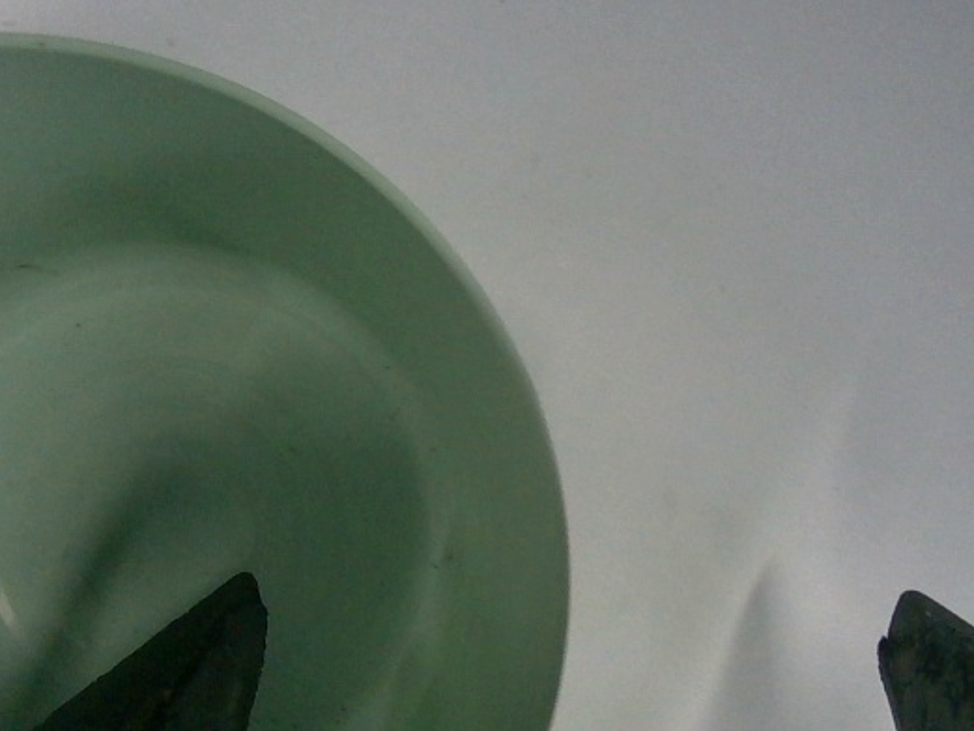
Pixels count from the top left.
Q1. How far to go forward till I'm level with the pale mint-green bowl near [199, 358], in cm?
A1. approx. 3.5 centimeters

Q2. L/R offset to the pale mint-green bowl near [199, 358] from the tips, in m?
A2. left 0.059 meters

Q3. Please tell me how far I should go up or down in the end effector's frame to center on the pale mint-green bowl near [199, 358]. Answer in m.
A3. up 0.021 meters

